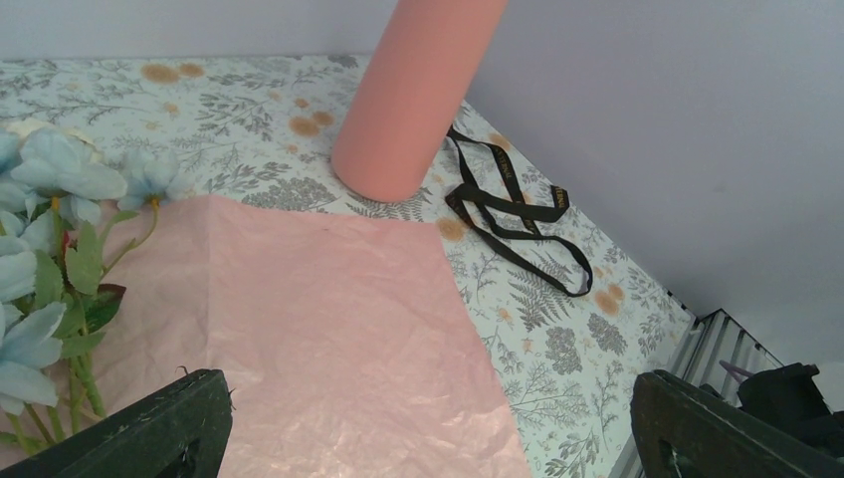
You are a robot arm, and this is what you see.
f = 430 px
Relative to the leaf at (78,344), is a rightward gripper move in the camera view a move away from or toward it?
Away from

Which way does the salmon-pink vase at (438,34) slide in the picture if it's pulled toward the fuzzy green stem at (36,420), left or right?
Left

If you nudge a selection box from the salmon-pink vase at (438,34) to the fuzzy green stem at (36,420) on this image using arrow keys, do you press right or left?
Left

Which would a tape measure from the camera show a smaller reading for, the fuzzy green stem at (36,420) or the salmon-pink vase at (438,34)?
The fuzzy green stem

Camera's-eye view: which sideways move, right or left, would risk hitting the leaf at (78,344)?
Left

